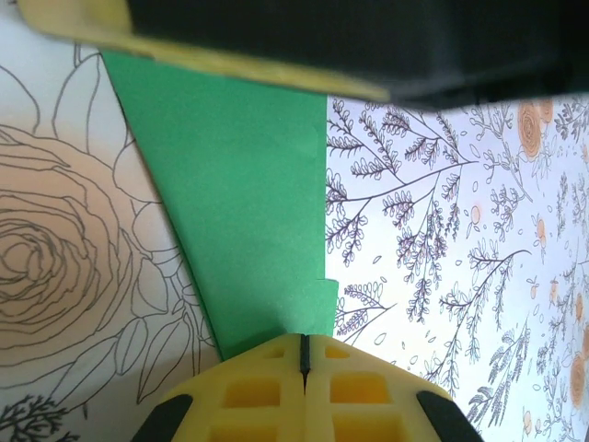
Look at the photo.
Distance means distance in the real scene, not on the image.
**Question:** Between the spot at pixel <225, 142> and the spot at pixel <236, 224>, what's the distance? A rough figure will do.
**Answer:** 0.02 metres

**Question:** what is distance of the folded green paper near <248, 203> to the camera
A rough figure will do.
**Answer:** 0.09 metres

**Question:** Could you estimate how far the spot at pixel <548, 305> is from the camera? A rough figure will do.
**Answer:** 0.24 metres

**Question:** How far away from the viewer does the spot at pixel <236, 224> sit? A rough figure will do.
**Answer:** 0.09 metres

**Question:** Assess if the spot at pixel <28, 56> is at a larger distance from the camera than the spot at pixel <298, 105>.
**Answer:** No

**Question:** Can you tell how far the spot at pixel <225, 142> is from the camera? A rough figure will do.
**Answer:** 0.09 metres

**Question:** The spot at pixel <298, 105> and the folded green paper near <248, 203>: distance? A rough figure will do.
**Answer:** 0.03 metres

**Question:** Check if the spot at pixel <271, 224> is closer to camera than the spot at pixel <127, 144>.
**Answer:** No

